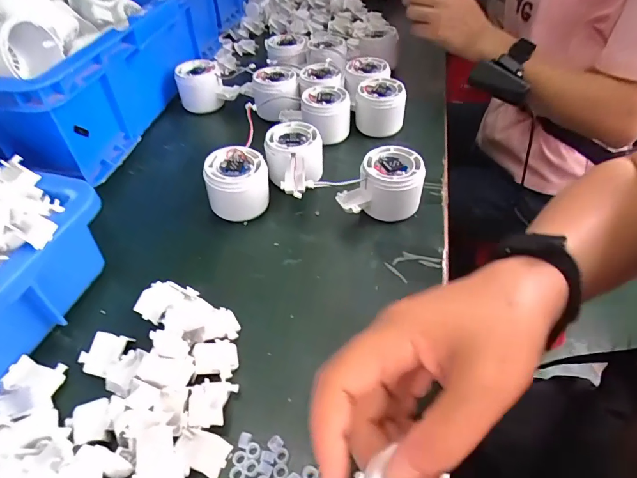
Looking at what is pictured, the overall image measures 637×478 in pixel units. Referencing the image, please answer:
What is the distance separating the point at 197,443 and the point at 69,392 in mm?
104

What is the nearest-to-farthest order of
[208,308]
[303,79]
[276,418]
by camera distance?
[276,418]
[208,308]
[303,79]

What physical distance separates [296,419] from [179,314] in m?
0.12

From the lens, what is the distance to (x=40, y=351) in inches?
11.92

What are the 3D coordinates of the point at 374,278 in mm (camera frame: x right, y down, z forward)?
(48, 33, 343)

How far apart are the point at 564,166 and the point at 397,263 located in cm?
45.8

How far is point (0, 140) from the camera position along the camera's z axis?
1.264 feet

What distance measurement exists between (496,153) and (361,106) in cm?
34.6

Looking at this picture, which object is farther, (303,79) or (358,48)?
(358,48)

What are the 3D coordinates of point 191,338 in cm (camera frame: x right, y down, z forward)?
(-9.4, 7.3, 29.8)

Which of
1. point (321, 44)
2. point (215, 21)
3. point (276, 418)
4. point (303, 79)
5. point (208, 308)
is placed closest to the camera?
point (276, 418)

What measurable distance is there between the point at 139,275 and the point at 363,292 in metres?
0.20

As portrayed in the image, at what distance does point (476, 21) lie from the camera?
544 millimetres

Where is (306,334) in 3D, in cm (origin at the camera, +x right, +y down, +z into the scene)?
(-0.9, 7.4, 31.3)

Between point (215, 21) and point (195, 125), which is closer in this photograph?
point (195, 125)

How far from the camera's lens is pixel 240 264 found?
0.36 metres

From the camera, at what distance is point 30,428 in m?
0.26

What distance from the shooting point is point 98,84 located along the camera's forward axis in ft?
1.37

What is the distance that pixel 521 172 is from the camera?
2.232 ft

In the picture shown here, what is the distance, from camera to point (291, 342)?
1.007ft

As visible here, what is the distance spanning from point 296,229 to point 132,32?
280 mm

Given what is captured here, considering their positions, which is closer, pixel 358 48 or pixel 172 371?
pixel 172 371

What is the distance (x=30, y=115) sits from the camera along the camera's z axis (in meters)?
0.36
